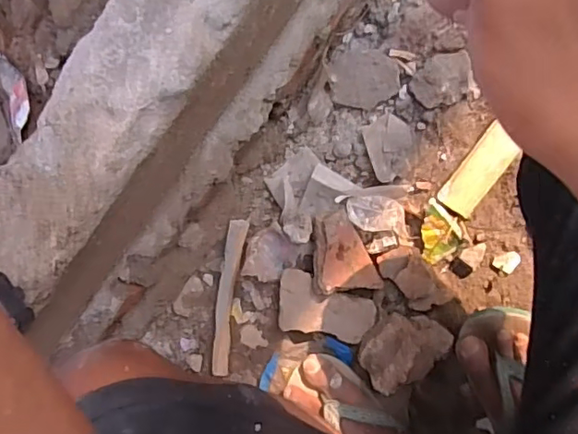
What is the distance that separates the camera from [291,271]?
2.148 feet

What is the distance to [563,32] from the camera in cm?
12.3

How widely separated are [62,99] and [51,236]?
91 millimetres

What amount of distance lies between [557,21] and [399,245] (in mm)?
535

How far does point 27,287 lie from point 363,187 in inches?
15.20

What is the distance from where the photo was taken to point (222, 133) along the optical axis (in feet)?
1.741

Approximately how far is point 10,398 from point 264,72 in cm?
39.3

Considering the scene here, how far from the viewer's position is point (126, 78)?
1.185ft

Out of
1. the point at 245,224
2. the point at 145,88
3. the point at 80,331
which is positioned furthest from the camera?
the point at 245,224

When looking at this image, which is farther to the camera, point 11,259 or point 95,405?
point 11,259

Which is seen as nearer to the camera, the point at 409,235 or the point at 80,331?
the point at 80,331

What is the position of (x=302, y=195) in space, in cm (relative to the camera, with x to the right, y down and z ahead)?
(1.6, -2.5, 65.0)

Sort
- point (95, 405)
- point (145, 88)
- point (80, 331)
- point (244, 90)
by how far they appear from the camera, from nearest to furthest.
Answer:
point (95, 405), point (145, 88), point (244, 90), point (80, 331)

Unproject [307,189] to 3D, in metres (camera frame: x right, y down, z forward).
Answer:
(0.022, -0.032, 0.656)

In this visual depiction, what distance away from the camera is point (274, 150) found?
641 millimetres

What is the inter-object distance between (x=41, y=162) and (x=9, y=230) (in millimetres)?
53

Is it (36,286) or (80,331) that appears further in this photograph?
(80,331)

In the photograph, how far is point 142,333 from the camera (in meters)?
0.666

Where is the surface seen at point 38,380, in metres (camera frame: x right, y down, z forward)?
(-0.090, 0.059, 0.202)

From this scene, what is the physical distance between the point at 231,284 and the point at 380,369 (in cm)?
19.6

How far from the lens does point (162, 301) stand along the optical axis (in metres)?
0.668

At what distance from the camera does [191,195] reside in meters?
0.549

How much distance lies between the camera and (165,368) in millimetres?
401
